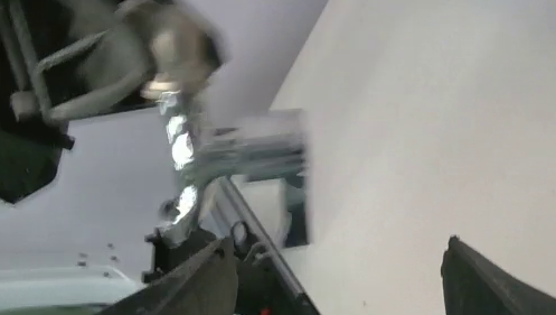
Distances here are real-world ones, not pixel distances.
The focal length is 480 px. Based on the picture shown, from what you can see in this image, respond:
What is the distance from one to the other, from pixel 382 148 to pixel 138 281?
0.940 feet

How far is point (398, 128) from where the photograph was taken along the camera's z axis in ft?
1.66

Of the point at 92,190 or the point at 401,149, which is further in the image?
the point at 92,190

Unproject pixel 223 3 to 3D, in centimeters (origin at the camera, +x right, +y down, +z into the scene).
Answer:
(-7.9, -22.9, 75.9)

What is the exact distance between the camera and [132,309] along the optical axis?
0.09 metres

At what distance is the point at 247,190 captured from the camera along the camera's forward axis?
0.74 meters

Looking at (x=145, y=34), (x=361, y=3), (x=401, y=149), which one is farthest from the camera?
(x=361, y=3)

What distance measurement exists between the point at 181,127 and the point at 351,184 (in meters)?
0.37

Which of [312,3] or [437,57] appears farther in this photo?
[312,3]

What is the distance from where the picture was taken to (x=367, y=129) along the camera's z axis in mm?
551

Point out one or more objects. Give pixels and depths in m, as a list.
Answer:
- held faucet [180,142]: 0.194 m

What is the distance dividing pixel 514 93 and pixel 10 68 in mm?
369

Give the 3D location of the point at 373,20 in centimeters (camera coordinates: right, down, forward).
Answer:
(12.3, -17.4, 61.8)

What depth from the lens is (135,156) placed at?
80.7 cm

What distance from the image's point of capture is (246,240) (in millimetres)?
672

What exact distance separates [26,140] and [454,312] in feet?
1.02

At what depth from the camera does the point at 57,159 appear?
1.200ft

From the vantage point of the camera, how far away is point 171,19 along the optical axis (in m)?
0.19
